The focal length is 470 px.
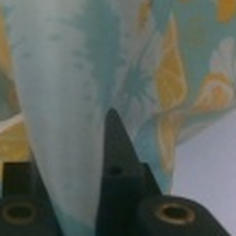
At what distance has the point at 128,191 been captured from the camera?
0.082 metres

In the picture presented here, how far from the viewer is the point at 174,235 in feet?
0.229

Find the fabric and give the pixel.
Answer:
[70,66]

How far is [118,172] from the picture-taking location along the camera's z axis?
84 millimetres

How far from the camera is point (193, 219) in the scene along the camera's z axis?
74 millimetres

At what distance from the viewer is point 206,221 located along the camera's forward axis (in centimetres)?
7.4
